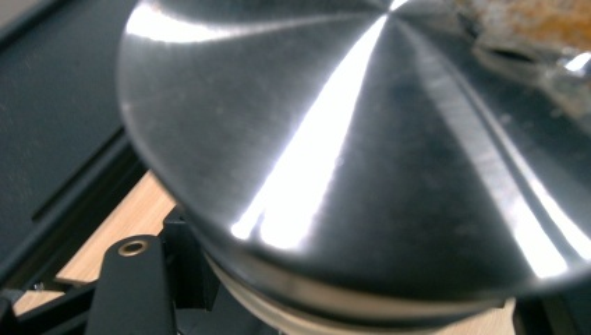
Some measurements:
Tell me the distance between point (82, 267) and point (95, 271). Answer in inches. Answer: 0.9 inches.
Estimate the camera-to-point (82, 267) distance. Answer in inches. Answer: 17.7 inches.
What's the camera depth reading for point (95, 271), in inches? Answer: 17.6 inches.
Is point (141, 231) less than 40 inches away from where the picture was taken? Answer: Yes.
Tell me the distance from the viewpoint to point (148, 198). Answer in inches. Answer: 19.4 inches.
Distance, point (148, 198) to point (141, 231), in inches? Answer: 2.1 inches.
